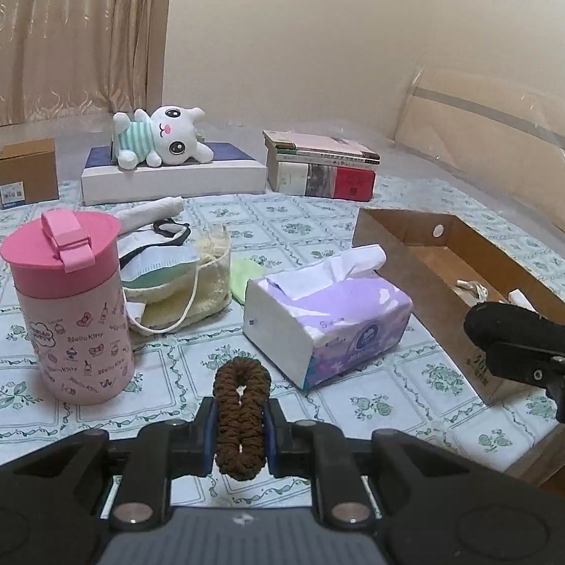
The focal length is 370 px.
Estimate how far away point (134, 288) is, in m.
0.32
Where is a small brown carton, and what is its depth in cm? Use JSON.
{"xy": [26, 165], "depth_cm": 57.2}
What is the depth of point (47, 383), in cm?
27.7
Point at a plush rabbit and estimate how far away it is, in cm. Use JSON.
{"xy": [165, 136], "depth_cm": 60.9}
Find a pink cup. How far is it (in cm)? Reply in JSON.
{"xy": [62, 257], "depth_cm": 20.5}
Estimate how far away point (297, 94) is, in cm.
143.6
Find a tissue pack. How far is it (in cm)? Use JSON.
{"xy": [325, 318], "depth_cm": 29.1}
